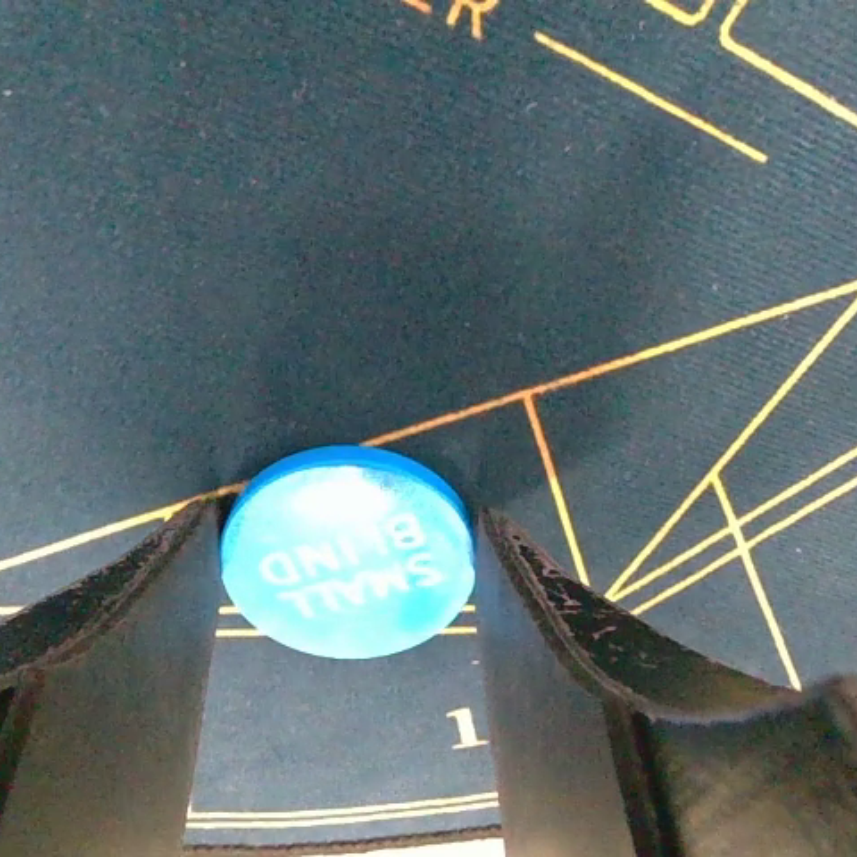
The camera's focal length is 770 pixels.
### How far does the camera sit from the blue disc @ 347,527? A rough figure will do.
6 inches

